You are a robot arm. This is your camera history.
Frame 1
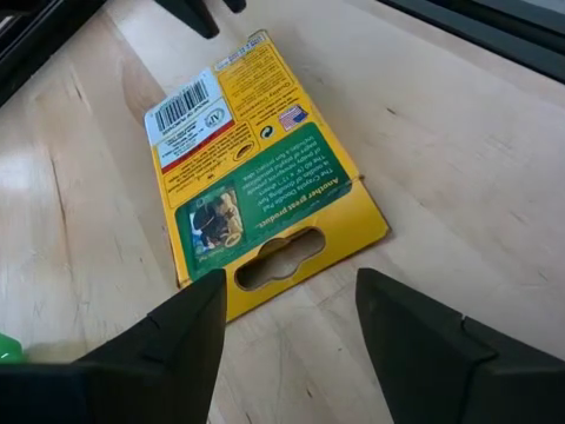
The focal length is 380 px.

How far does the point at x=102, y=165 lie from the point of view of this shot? ~19.8 cm
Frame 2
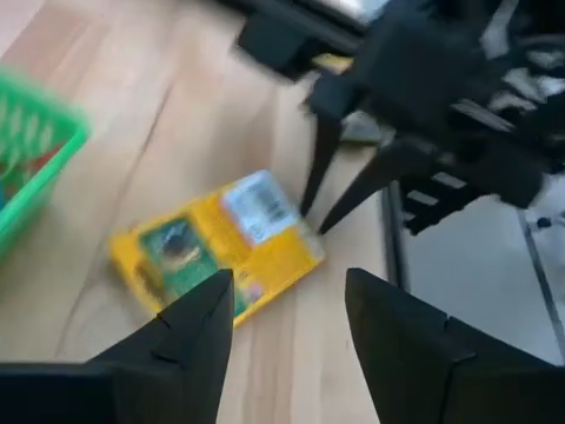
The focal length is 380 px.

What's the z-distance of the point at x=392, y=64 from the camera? ~16.6 cm
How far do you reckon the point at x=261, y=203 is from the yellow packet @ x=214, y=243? ~4.7 cm
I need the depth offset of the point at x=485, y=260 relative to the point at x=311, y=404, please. ~153.0 cm
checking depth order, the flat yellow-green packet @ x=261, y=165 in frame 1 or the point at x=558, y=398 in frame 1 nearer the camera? the point at x=558, y=398 in frame 1
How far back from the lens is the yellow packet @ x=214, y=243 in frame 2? ~21.9 cm
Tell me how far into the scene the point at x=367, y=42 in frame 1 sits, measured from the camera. ~15.1 cm
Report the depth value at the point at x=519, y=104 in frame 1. ~11.6 cm
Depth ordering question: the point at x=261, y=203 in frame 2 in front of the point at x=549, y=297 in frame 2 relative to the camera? yes
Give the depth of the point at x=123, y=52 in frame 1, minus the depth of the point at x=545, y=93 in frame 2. 3.1 cm
